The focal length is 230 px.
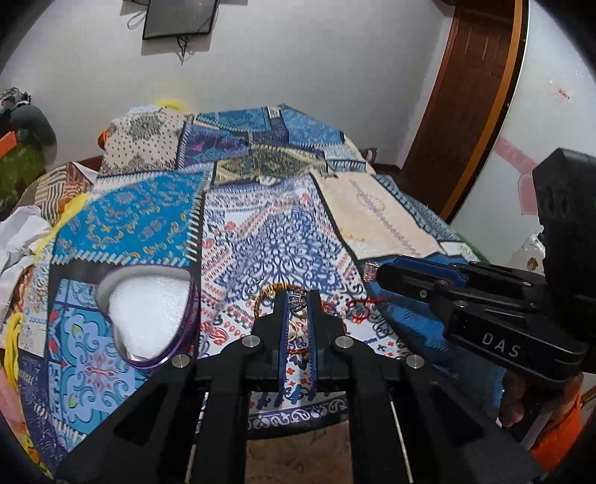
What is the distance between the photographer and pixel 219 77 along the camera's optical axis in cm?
105.0

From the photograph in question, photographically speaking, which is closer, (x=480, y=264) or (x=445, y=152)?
(x=480, y=264)

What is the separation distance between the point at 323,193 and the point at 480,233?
3.668ft

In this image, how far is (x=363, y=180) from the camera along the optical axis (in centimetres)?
43.1

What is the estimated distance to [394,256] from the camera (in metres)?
0.236

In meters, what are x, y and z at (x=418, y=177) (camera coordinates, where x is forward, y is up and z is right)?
(1.873, 0.588, 1.119)

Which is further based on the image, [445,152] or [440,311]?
[445,152]

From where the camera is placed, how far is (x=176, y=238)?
0.246 meters

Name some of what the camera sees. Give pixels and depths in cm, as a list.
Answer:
- patterned bedspread (282,238): 22.4 cm

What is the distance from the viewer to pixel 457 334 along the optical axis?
7.6 cm

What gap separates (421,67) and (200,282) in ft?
7.492

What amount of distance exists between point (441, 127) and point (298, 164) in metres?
1.780

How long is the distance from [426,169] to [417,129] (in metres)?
0.435

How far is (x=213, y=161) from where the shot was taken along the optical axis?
1.460 ft

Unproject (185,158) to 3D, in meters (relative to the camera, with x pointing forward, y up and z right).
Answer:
(0.503, 0.207, -0.287)

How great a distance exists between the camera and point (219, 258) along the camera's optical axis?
24.5 cm

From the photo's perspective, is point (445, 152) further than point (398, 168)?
No

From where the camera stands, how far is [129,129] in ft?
1.380
